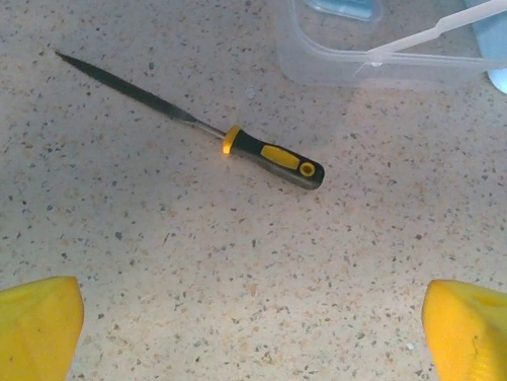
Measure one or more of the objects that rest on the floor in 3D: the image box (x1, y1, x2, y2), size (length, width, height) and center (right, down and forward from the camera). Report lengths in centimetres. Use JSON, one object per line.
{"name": "black yellow hand file", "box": [57, 52, 325, 189], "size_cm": [16.4, 1.5, 1.7], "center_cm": [-3.6, -4.1, 22.5]}
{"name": "orange black tool handle", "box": [223, 126, 325, 189], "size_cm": [5.9, 1.6, 1.7], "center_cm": [1.0, -1.7, 22.9]}

